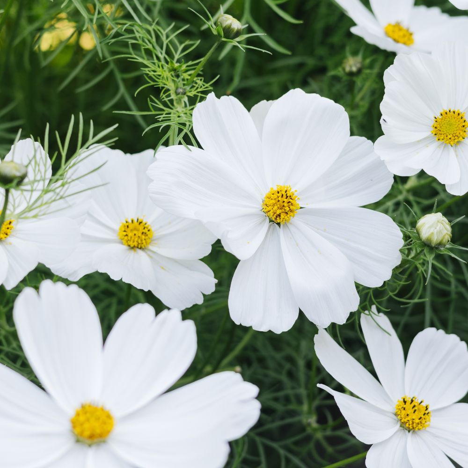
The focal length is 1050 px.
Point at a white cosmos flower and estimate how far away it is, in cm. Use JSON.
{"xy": [277, 224], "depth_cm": 34.1}
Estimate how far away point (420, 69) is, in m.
0.35
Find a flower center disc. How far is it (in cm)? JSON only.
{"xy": [92, 424], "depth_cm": 28.0}
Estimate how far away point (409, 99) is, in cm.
35.7
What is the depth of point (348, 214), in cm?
33.9
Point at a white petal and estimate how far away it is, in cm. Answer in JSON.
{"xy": [62, 341], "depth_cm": 28.7}
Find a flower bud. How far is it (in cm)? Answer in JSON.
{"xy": [434, 230], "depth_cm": 33.0}
